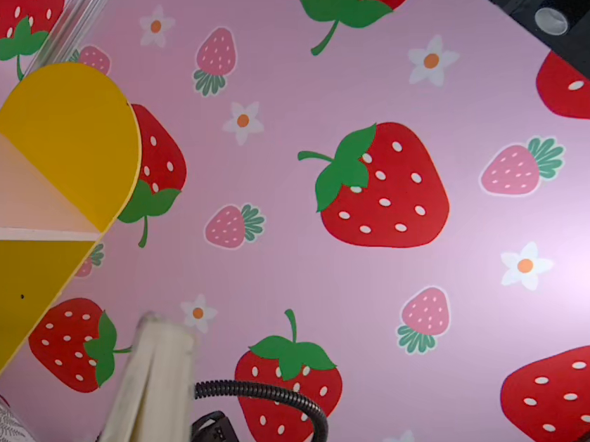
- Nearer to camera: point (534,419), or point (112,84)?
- Point (112,84)
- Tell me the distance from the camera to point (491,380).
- 31.4in
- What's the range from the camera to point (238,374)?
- 31.1in
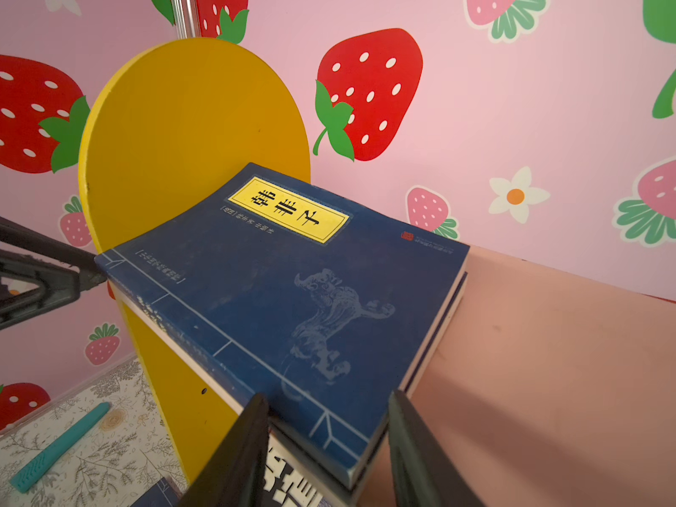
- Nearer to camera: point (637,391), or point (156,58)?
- Point (637,391)
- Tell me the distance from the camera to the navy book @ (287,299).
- 5.3in
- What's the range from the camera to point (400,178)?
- 17.4in
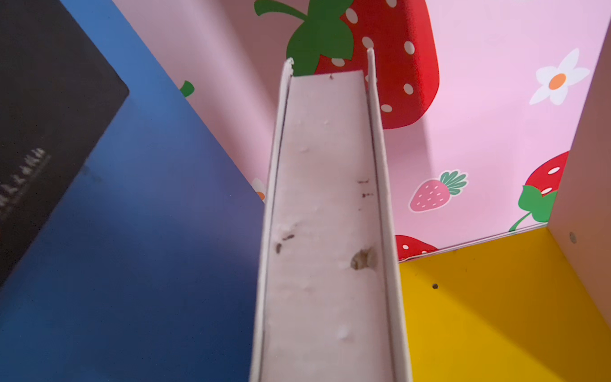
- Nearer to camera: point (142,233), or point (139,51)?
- Point (142,233)
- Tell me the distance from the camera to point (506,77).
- 14.4in
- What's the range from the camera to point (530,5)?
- 12.6in
